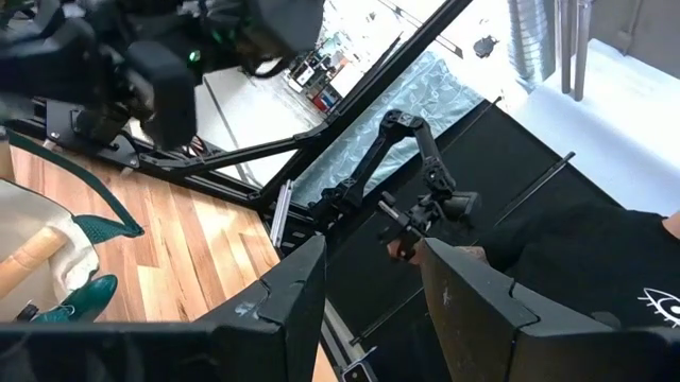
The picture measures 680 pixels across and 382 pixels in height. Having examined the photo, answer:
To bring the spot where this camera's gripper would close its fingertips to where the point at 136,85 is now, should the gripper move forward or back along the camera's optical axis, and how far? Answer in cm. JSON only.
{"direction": "forward", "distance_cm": 10.9}

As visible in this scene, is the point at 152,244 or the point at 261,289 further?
the point at 152,244

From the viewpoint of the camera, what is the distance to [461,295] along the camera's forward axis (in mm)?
76

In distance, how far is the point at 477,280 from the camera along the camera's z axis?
73mm

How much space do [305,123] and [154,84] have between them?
171.94 inches

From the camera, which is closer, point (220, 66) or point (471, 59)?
point (220, 66)

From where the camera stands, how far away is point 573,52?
300.5 centimetres

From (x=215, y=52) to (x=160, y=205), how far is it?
1.236ft

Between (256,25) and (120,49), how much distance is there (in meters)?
0.093

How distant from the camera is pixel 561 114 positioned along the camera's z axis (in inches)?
127.83

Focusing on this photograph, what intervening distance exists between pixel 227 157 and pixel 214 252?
191 mm

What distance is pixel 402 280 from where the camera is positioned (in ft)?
7.380

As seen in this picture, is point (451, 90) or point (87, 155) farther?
point (451, 90)

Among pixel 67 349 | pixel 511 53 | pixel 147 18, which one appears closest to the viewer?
pixel 67 349

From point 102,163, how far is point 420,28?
623mm

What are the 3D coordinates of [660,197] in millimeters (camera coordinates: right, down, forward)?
(2573, 33, 2750)

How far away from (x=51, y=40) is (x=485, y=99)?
2203 mm

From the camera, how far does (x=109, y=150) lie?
0.532 metres

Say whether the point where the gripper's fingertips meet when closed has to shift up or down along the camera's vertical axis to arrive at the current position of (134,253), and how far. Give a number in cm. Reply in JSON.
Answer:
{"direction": "down", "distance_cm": 6.1}

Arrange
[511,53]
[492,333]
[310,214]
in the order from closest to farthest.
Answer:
[492,333] → [310,214] → [511,53]

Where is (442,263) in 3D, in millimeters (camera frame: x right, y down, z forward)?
(24, 17, 84)

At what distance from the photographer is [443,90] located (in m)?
2.221

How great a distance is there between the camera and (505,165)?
6.370ft

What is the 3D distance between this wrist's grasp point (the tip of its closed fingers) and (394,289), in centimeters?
226.1

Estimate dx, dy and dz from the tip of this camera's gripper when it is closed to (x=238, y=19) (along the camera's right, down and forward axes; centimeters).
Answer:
(-8.6, -14.7, 14.1)

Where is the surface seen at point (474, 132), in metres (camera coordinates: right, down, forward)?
(0.796, -0.373, 2.067)

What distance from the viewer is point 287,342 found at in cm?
6.0
